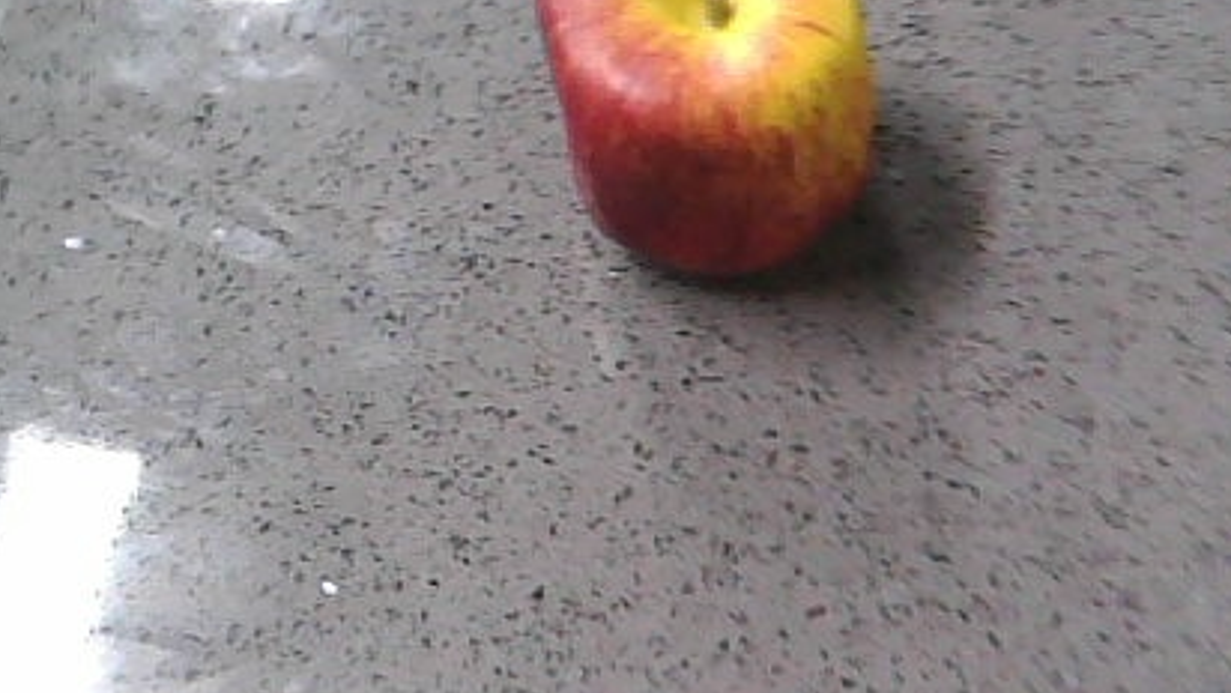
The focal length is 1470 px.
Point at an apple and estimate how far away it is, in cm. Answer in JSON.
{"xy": [697, 10], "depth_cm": 27.8}
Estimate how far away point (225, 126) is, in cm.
33.3
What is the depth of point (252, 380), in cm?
30.8
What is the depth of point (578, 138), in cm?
28.2
